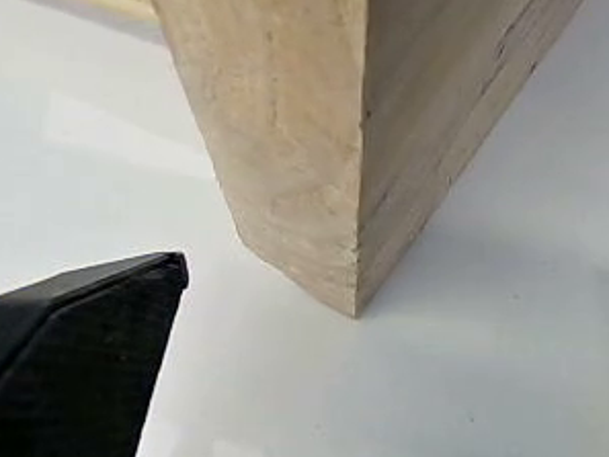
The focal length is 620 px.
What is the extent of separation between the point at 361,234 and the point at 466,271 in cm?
4.5

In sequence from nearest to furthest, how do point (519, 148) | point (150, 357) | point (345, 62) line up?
point (345, 62), point (150, 357), point (519, 148)

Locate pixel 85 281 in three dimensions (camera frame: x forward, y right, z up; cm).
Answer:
(7.9, -2.5, -0.6)

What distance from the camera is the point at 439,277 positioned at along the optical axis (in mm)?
121

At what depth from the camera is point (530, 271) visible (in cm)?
11.9

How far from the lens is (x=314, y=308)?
0.401ft

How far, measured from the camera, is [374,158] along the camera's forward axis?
7.2 centimetres

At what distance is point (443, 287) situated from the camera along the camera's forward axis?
0.394 feet

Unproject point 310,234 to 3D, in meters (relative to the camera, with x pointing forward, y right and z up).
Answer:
(0.090, 0.001, -0.001)

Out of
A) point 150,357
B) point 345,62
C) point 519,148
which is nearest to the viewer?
point 345,62

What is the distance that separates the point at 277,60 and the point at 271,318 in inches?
2.59

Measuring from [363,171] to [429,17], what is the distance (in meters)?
0.02

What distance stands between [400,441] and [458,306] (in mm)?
27

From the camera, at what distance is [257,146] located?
85 mm

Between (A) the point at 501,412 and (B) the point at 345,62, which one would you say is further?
(A) the point at 501,412

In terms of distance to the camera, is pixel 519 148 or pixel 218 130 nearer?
pixel 218 130

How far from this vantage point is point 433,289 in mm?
120

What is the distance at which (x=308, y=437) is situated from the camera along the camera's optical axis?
4.43 inches

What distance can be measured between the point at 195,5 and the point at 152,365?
0.157ft

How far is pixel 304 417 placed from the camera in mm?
114

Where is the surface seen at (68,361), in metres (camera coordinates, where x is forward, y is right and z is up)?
(0.075, -0.025, -0.015)

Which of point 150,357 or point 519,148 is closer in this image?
point 150,357

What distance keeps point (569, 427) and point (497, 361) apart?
17 mm
